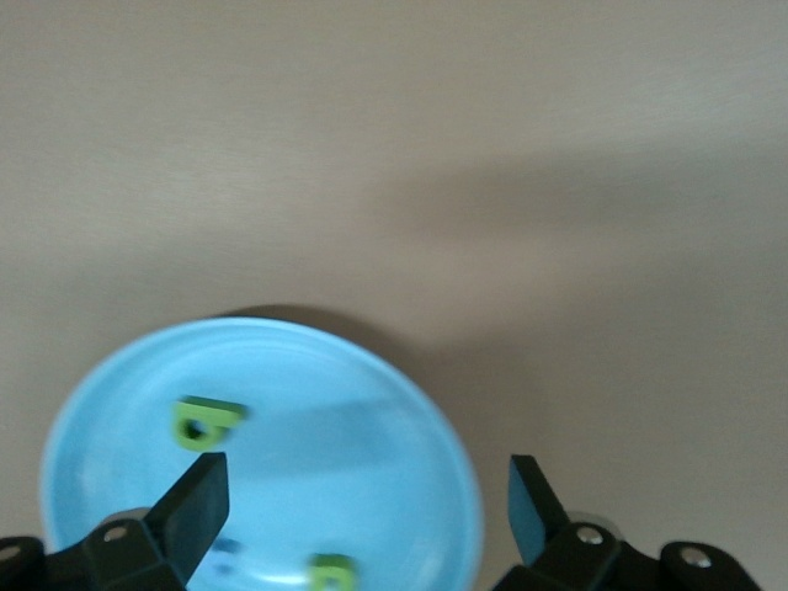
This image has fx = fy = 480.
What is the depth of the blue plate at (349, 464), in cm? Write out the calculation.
Real size ≈ 18.5 cm
Opposite edges: (46, 454), (464, 454)
Size in pixels = 464 - 46 = 418 px
Depth = focal length · real size / size in pixels = 480 · 18.5 / 418 = 21.2 cm
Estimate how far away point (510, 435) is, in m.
0.23
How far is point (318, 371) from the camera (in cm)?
22.1
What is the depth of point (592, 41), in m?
0.19
